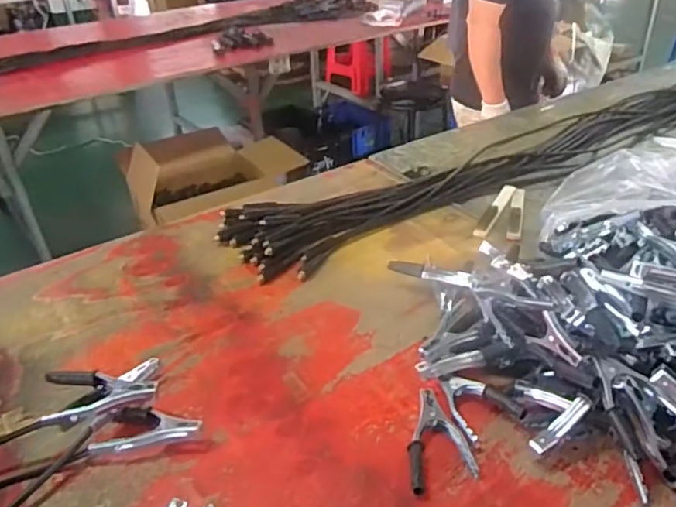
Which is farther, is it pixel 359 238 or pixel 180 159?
pixel 180 159

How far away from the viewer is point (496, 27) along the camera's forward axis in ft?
5.416

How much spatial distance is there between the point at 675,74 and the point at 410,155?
45.16 inches

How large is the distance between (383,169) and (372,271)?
1.475ft

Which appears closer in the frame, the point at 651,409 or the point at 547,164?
the point at 651,409

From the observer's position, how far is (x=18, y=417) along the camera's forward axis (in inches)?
32.00

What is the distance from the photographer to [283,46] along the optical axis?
8.367ft

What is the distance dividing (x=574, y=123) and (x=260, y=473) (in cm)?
129.4

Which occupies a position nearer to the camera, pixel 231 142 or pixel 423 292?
pixel 423 292

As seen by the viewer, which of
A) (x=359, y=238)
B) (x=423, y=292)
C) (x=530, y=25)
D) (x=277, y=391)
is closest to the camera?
(x=277, y=391)

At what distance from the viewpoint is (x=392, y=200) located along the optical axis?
49.62 inches

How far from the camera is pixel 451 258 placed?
1.079 metres

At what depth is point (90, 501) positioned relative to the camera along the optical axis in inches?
27.48

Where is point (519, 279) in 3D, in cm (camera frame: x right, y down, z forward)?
(23.5, 3.3, 75.1)

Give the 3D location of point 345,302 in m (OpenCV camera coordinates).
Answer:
(0.014, 0.082, 0.995)

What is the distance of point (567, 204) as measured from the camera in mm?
1075

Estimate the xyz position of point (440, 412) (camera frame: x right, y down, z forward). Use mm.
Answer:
(134, 206, 758)

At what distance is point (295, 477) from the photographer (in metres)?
0.708

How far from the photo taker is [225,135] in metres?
2.693

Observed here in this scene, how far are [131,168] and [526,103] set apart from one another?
147.3cm

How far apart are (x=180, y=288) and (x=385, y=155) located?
64.6 centimetres

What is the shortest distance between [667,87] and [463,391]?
1.545 meters

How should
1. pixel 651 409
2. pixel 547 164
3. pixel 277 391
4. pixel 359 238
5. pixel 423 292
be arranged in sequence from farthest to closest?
pixel 547 164
pixel 359 238
pixel 423 292
pixel 277 391
pixel 651 409
